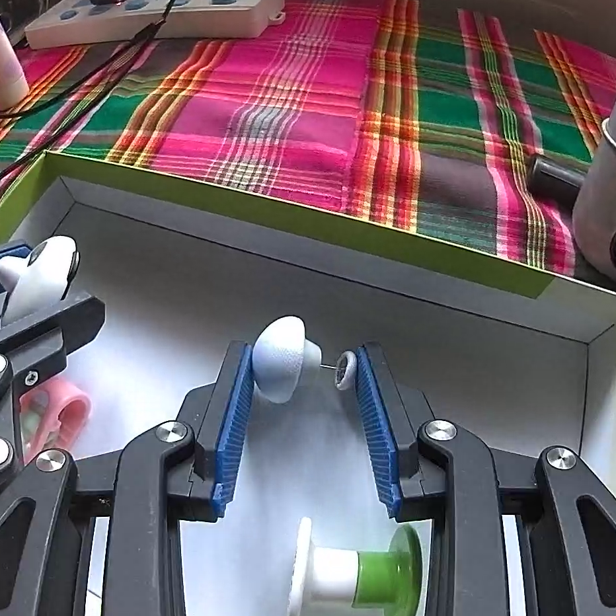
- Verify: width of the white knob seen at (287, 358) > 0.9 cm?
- yes
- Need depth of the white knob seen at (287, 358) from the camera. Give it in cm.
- Approximately 10.8 cm.
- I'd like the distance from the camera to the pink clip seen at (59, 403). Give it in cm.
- That's 10.4 cm.
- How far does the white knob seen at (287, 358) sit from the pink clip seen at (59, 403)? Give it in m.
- Somewhere around 0.074 m.
